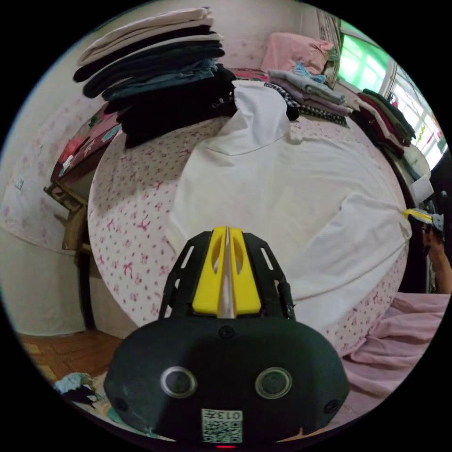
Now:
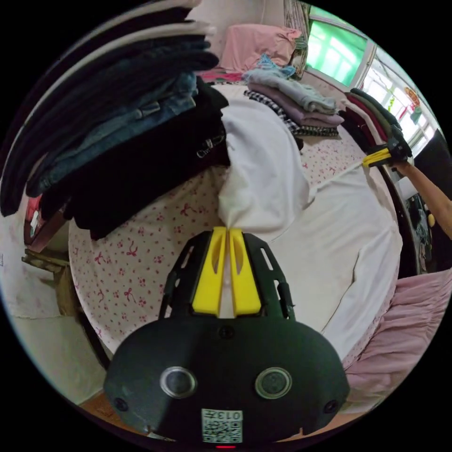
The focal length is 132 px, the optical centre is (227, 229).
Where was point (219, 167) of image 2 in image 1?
[226, 117]
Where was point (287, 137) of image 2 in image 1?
[280, 102]
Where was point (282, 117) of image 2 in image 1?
[287, 98]
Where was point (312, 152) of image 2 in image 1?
[309, 123]
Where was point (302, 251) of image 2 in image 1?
[278, 166]
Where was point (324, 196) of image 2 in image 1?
[310, 145]
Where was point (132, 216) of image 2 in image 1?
[159, 136]
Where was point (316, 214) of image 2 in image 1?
[298, 151]
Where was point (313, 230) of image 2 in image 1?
[293, 158]
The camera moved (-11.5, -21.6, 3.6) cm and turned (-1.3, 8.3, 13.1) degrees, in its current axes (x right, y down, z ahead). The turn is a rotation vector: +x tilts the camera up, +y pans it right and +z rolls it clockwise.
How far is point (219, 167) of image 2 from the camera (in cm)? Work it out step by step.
Match in image 1: (226, 117)
Lens distortion: too large to triangulate
Depth ≈ 29.6 cm
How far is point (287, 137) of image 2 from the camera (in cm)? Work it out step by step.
Match in image 1: (280, 102)
Lens distortion: too large to triangulate
Depth ≈ 26.0 cm
